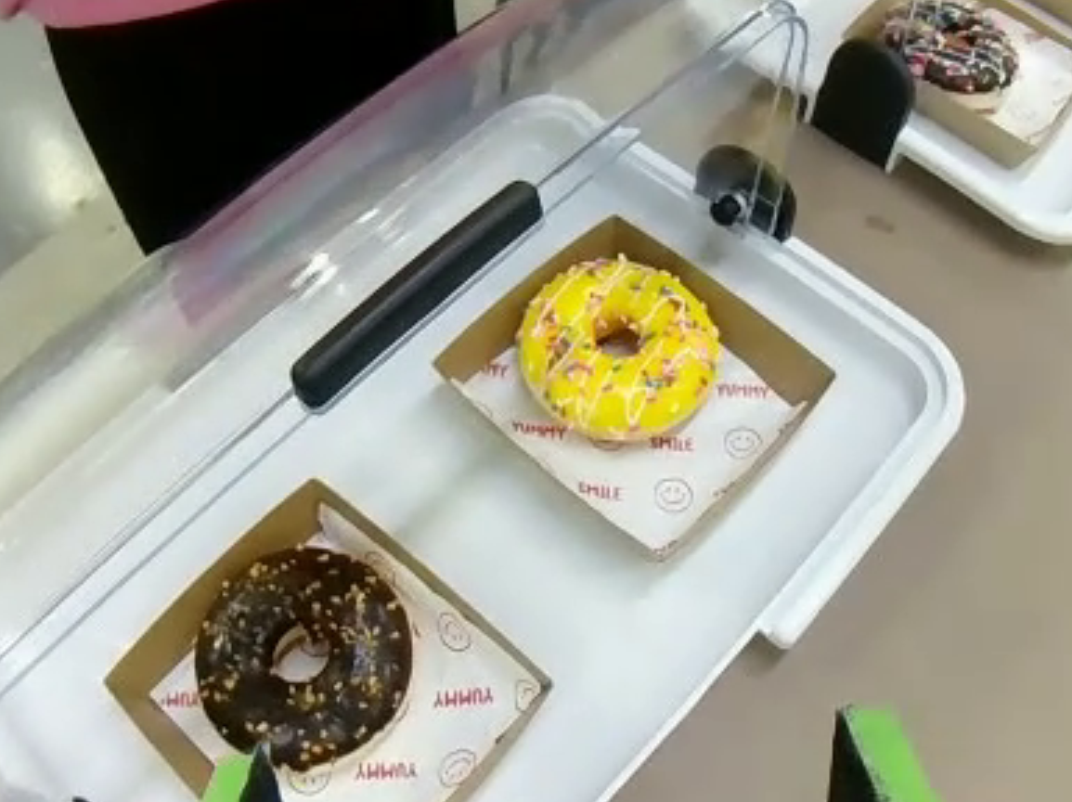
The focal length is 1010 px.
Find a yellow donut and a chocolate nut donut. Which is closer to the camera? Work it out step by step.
Yellow donut: at (619, 346), depth: about 48.3 cm
Chocolate nut donut: at (327, 597), depth: about 40.4 cm
Comparison: 40.4 < 48.3
Answer: chocolate nut donut
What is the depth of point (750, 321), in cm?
47.6
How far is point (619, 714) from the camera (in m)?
0.413
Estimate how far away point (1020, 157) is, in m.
0.543
